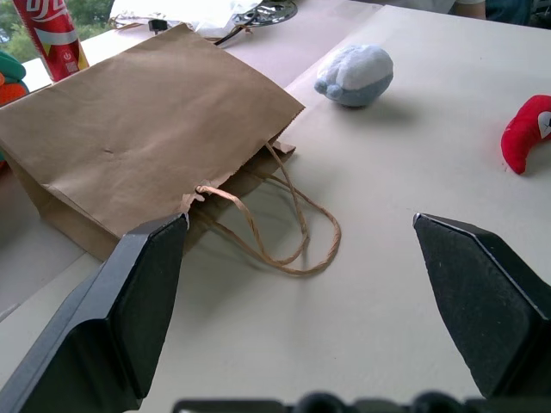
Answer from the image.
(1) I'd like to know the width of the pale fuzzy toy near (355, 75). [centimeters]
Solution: 7.5
